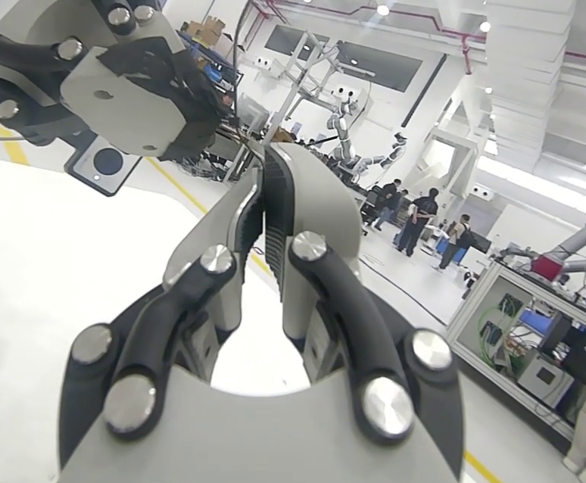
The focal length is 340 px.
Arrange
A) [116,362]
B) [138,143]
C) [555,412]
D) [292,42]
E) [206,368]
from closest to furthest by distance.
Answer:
[116,362], [206,368], [138,143], [555,412], [292,42]

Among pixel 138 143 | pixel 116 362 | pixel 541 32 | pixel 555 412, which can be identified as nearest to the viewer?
pixel 116 362

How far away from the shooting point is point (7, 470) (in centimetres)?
23.5

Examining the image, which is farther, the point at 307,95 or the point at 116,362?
the point at 307,95

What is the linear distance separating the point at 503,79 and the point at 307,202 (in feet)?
22.165

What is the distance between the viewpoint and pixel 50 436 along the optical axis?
264mm

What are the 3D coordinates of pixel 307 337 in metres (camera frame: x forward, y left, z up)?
(0.098, -0.003, -0.024)

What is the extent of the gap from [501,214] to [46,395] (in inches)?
273.84

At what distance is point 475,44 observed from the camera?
5313 millimetres

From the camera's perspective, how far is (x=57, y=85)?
114 millimetres

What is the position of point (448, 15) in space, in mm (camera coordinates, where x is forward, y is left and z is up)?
(4782, -2412, 3496)

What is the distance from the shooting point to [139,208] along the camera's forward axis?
0.647m

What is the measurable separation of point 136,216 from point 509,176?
7.170 m

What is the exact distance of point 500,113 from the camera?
6105mm

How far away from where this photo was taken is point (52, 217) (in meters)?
0.464

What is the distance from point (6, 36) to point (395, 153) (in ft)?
15.813

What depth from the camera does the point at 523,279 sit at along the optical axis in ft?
9.585

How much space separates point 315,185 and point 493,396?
3518 mm

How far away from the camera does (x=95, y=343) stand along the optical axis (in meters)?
0.071

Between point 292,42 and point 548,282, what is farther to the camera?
point 292,42

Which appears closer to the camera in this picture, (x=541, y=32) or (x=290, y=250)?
(x=290, y=250)

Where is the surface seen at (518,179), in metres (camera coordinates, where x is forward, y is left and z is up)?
(6.284, -3.969, 1.185)

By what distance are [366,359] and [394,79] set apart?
733.3cm
